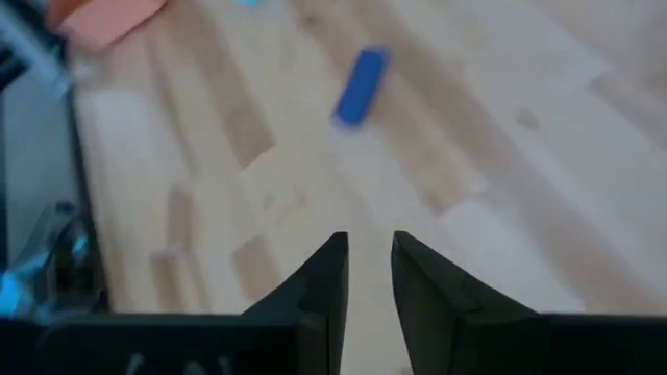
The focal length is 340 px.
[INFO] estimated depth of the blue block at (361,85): 31.3 cm
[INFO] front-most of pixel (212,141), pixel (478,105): pixel (478,105)
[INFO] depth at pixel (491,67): 29.4 cm
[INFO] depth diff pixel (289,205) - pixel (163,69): -12.9 cm
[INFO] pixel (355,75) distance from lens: 31.9 cm
